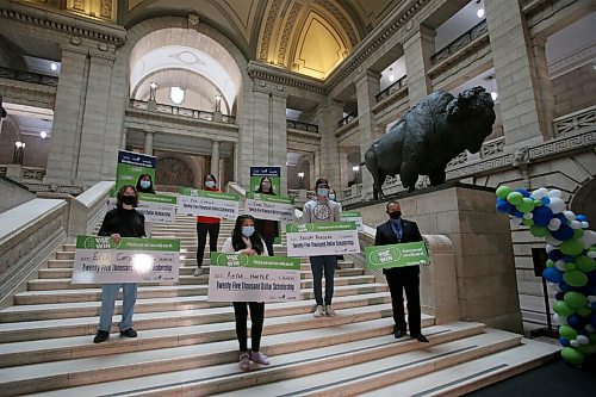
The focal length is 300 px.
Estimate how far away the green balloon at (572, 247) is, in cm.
362.8
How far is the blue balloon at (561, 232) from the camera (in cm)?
364.5
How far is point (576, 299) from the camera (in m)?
3.65
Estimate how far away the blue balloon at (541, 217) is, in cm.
363.5
